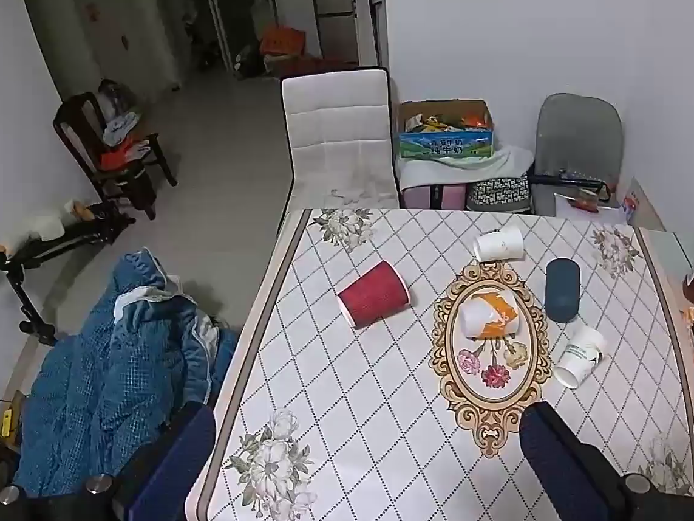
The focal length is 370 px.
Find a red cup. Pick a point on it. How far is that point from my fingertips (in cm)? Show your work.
Where the fingertips would meet: pixel (364, 390), depth ≈ 13.1 cm
Red cup: pixel (377, 294), depth ≈ 62.9 cm
Ahead = object depth - fingertip depth = 62.9 - 13.1 = 49.8 cm
Right of the fingertips ≈ 2.1 cm
Down from the fingertips ≈ -3.3 cm
Straight-line distance = √(ahead² + right² + down²) = √(49.8² + 2.1² + (-3.3)²) = 50.0 cm
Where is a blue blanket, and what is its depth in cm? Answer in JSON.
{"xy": [107, 385], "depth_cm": 87.5}
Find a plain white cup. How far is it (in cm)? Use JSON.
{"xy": [502, 245], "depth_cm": 69.5}
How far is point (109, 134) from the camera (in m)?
1.806
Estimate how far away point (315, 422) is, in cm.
56.5
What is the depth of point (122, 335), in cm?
90.9
